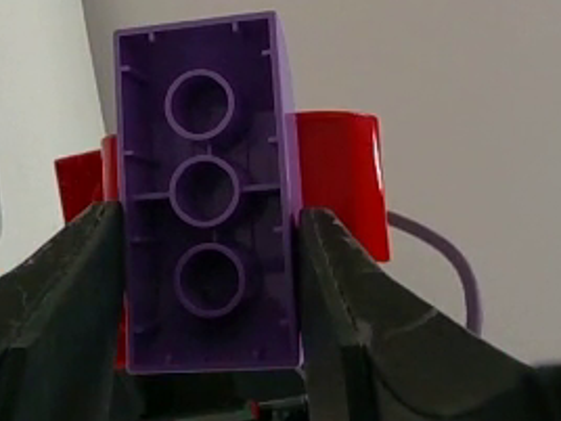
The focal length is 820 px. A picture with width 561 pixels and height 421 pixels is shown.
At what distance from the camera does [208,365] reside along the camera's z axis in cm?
14.7

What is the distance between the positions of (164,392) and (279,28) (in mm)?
187

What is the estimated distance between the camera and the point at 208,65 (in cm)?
15.5

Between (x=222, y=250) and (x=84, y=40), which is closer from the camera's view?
(x=222, y=250)

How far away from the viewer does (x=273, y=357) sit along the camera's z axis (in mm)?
146

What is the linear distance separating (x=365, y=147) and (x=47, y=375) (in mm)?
103

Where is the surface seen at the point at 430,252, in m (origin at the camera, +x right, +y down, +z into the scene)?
(0.148, 0.040, 0.827)

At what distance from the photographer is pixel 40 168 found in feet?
2.140

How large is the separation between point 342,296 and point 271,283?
0.048 m

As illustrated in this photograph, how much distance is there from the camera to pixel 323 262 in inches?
4.57

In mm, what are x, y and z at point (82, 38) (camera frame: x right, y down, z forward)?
(-208, -180, 842)

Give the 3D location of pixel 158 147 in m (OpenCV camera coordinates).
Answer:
(-0.024, -0.012, 0.156)

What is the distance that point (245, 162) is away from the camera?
0.504 feet

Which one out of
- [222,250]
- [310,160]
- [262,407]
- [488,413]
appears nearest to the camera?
[488,413]

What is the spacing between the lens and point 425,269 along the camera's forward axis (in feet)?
2.710

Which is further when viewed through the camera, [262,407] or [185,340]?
[262,407]

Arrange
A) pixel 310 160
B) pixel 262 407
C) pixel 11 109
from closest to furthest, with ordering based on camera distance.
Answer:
1. pixel 310 160
2. pixel 262 407
3. pixel 11 109

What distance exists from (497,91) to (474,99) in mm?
25

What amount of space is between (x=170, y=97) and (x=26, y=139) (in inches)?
20.49

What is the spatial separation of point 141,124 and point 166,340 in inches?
1.59

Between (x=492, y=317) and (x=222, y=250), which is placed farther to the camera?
(x=492, y=317)

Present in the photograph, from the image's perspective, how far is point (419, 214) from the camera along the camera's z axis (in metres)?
0.835

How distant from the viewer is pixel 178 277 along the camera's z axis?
145 millimetres
